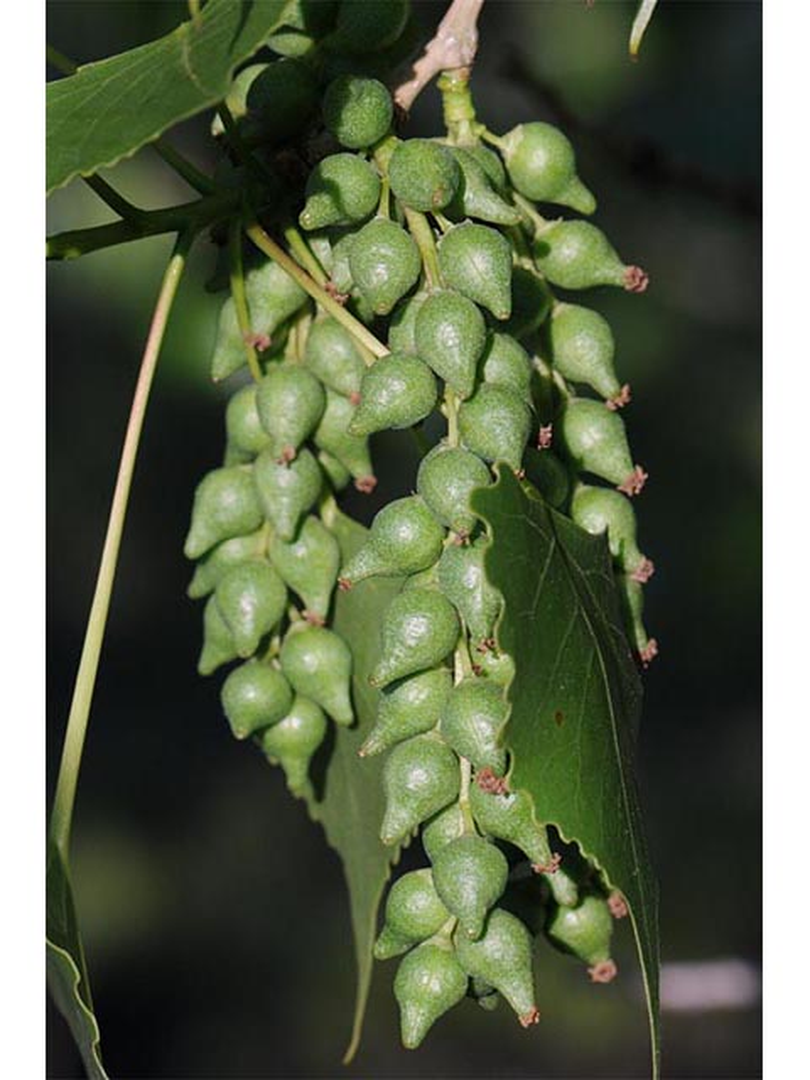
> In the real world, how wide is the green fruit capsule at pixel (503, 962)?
The green fruit capsule at pixel (503, 962) has a width of 0.006 meters.
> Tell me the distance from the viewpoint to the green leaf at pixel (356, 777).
The camera is separated from the green leaf at pixel (356, 777) by 0.296 meters.
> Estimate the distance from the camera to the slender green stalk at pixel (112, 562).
The image puts the slender green stalk at pixel (112, 562) at a depth of 0.264 meters.
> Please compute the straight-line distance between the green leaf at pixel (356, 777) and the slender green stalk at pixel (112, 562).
The green leaf at pixel (356, 777) and the slender green stalk at pixel (112, 562) are 0.046 meters apart.
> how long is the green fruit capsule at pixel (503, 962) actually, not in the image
Tip to tip, the green fruit capsule at pixel (503, 962) measures about 0.010 meters.
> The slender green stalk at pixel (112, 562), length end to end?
Measured end to end, the slender green stalk at pixel (112, 562) is approximately 0.061 meters.
